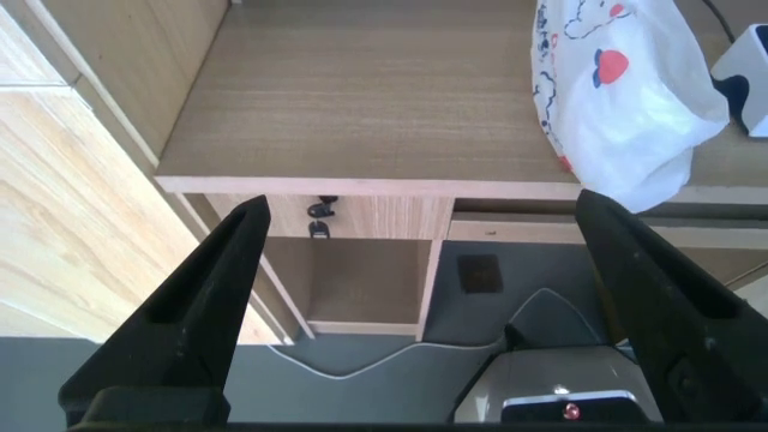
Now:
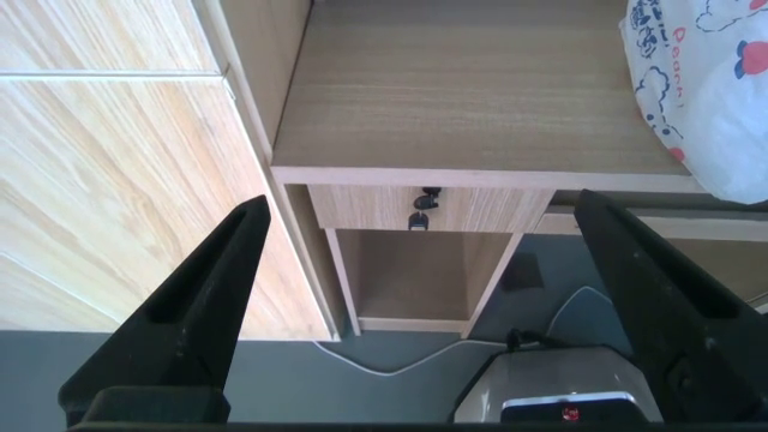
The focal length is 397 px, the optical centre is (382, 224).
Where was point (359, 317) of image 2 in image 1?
[308, 321]
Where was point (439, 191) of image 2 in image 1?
[336, 199]
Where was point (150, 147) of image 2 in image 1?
[24, 156]
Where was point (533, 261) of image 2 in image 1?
[492, 263]
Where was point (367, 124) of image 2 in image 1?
[260, 131]
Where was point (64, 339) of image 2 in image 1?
[14, 344]
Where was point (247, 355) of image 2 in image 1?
hidden
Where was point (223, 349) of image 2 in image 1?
on the gripper
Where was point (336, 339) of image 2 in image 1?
[288, 342]
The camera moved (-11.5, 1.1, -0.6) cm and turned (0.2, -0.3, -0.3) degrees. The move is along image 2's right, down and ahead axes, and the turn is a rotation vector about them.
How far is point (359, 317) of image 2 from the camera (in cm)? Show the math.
In image 1: (308, 321)
Lens distortion: small
With the camera's turn undone = (308, 321) rotated by (-0.2, 0.3, 0.3) degrees = (310, 322)
Parallax in x = 310 − 359 = -49 px
Pixels from centre = 310 − 382 = -72 px
Depth = (focal length × move right − pixels from centre × move ahead) ÷ parallax = (397 × (-11.5) − (-72) × (-0.6)) ÷ (-49) = (-4565.5 − 43.2) ÷ (-49) = -4608.7 ÷ (-49) = 94.1 cm
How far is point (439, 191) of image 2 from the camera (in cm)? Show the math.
In image 1: (336, 199)
Lens distortion: small
With the camera's turn undone = (336, 199) rotated by (-0.2, 0.3, 0.3) degrees = (338, 200)
Parallax in x = 338 − 439 = -101 px
Pixels from centre = 338 − 382 = -44 px
Depth = (focal length × move right − pixels from centre × move ahead) ÷ parallax = (397 × (-11.5) − (-44) × (-0.6)) ÷ (-101) = (-4565.5 − 26.4) ÷ (-101) = -4591.9 ÷ (-101) = 45.5 cm
